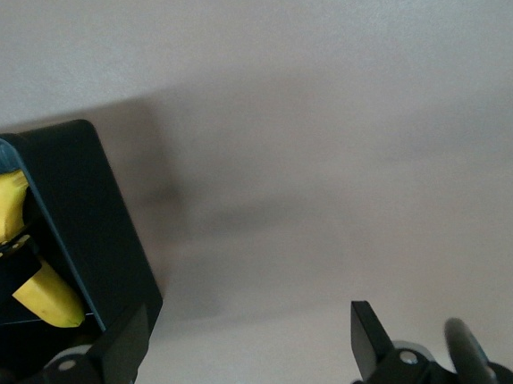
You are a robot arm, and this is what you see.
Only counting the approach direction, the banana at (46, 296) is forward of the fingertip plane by 154 mm.
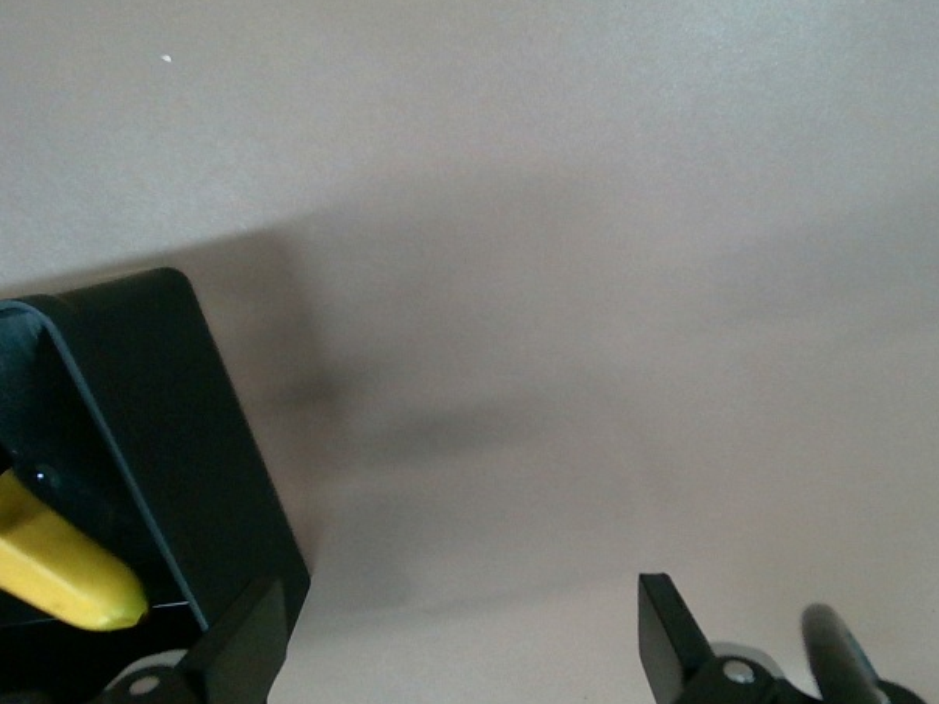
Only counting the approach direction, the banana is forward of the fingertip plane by 153 mm.
